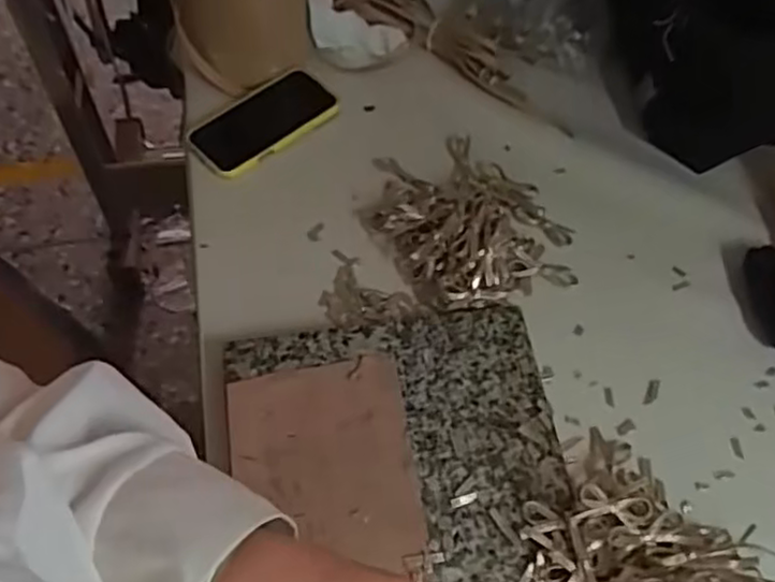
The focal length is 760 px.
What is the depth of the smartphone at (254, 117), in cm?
85.2
